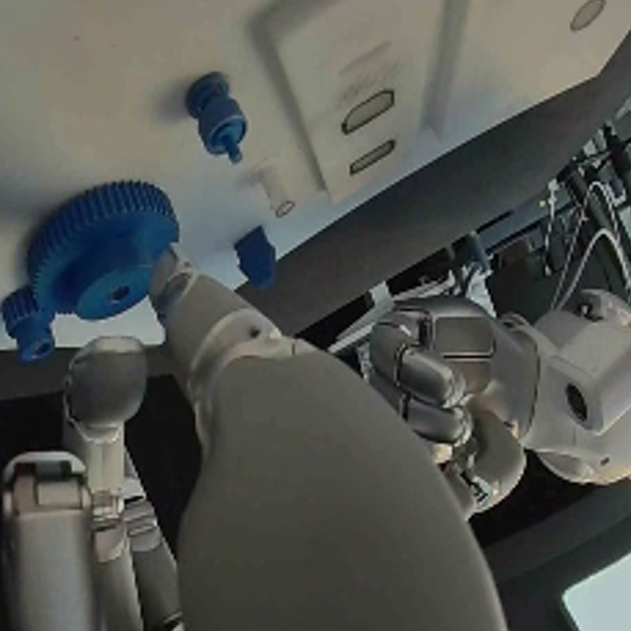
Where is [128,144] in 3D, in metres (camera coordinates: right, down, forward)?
(-0.053, -0.044, 0.102)

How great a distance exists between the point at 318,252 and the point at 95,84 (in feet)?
0.790

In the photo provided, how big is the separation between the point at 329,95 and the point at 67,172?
0.285 ft

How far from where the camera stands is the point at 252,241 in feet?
0.668

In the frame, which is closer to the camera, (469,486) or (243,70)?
(243,70)

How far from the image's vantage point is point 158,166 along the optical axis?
119 mm

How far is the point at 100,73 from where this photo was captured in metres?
0.076

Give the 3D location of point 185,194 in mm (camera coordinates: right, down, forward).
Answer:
(-49, -40, 142)

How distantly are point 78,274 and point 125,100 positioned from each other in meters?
0.054

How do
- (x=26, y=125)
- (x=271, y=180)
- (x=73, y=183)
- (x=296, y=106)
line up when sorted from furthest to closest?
(x=271, y=180)
(x=296, y=106)
(x=73, y=183)
(x=26, y=125)

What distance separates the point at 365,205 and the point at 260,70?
166 mm

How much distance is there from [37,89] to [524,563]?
126.17 inches

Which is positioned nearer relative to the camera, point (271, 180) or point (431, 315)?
point (271, 180)

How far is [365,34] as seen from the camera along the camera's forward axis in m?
0.108

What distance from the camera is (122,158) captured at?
0.345ft

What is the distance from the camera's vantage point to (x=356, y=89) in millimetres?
130

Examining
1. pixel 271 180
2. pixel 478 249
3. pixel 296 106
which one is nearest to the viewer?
pixel 296 106

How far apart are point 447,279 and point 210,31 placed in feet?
5.255

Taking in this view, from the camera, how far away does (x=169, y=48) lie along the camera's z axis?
8.4 cm

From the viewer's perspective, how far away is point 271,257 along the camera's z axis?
0.207m

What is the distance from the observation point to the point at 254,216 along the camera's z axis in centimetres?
19.4

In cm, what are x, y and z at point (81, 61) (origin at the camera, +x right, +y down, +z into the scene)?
(-4.9, -5.1, 7.0)

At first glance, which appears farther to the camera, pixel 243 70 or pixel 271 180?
pixel 271 180
